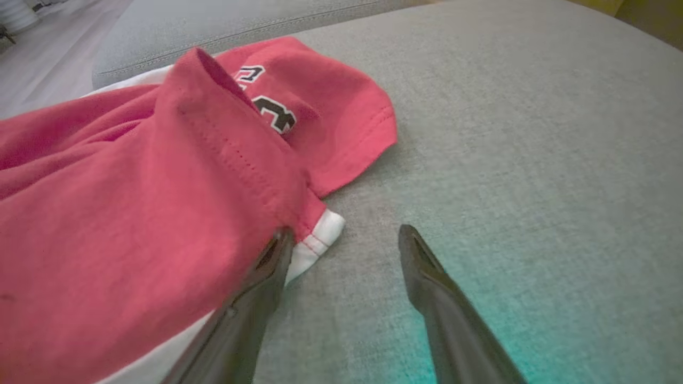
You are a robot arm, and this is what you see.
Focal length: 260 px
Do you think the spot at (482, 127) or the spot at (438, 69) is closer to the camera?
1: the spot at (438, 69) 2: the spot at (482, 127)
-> 2
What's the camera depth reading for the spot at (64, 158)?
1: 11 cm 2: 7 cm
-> 1
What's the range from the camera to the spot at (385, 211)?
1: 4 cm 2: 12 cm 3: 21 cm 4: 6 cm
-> 2
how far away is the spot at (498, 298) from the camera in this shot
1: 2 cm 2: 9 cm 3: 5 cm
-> 2
